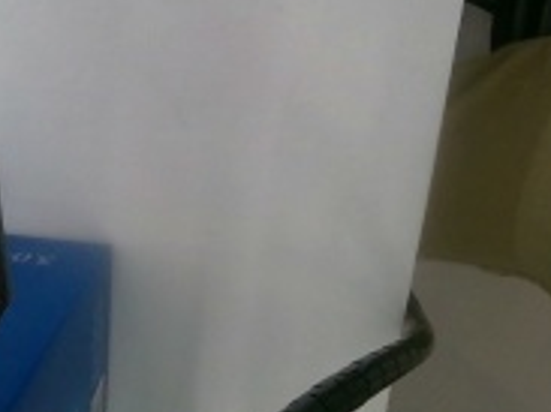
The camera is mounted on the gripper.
> How much distance lies between point (260, 278) and point (534, 308), point to point (inches)?
32.2 inches
> depth of point (43, 212)
Give it in inches.
11.5 inches
> How far is it from point (356, 296) over to point (133, 103) (inches)?
5.3 inches
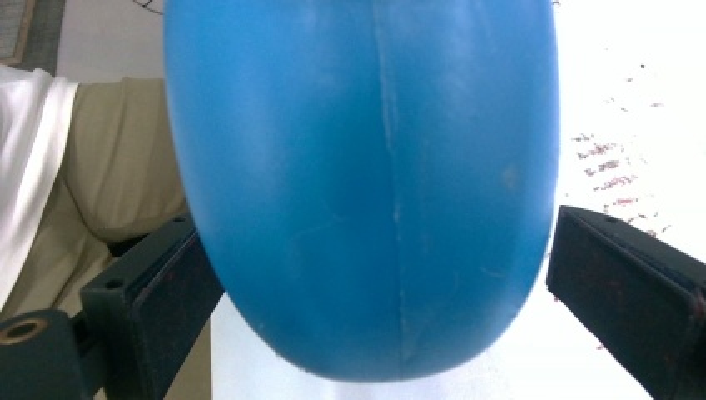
> How much distance lies between point (640, 362) and point (563, 29), point to point (inches)?
10.3 inches
> depth of point (154, 157)
Give it in inches.
14.0 inches
> How far is it from point (576, 239) over to point (154, 157) (inches)?
14.7 inches
